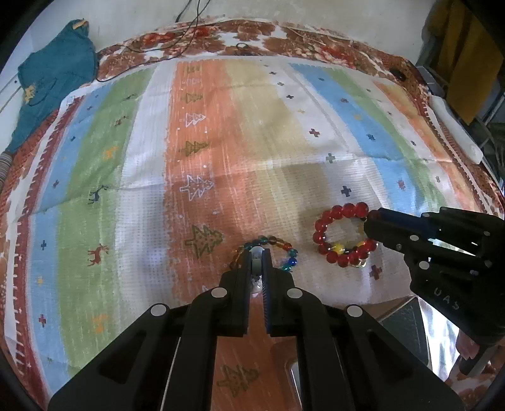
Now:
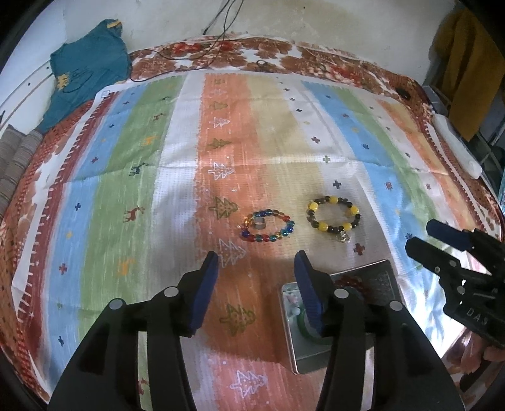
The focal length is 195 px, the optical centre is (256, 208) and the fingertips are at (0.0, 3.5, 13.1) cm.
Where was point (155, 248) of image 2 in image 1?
[127, 301]
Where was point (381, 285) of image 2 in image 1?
[404, 319]
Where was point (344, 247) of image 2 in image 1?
[359, 273]
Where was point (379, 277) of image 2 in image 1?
[402, 311]
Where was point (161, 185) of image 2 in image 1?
[123, 216]
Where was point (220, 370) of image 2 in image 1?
out of view
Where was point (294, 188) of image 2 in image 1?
[294, 202]
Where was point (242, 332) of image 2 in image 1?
[245, 391]
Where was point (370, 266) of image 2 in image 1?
[397, 302]
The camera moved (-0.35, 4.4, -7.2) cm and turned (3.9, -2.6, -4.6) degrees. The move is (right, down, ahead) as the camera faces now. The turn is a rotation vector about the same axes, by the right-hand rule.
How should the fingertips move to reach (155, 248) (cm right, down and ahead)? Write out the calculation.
Match in image 1: (127, 301)
Lens distortion: too large to triangulate
Depth by eye ≈ 22.3 cm
Right of the camera ≈ -12.9 cm
Down from the camera ≈ 5.1 cm
From the fingertips = (right, down, depth) - fingertips = (-12.9, 5.1, 22.3) - (0.0, 3.5, 13.1) = (-12.9, 1.6, 9.2) cm
Between the fingers? no
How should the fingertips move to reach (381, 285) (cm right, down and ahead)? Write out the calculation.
Match in image 1: (404, 319)
Lens distortion: too large to triangulate
Depth by eye ≈ 18.8 cm
Right of the camera ≈ 15.4 cm
Down from the camera ≈ 9.3 cm
From the fingertips = (right, down, depth) - fingertips = (15.4, 9.3, 18.8) - (0.0, 3.5, 13.1) = (15.4, 5.8, 5.7) cm
Between the fingers? no
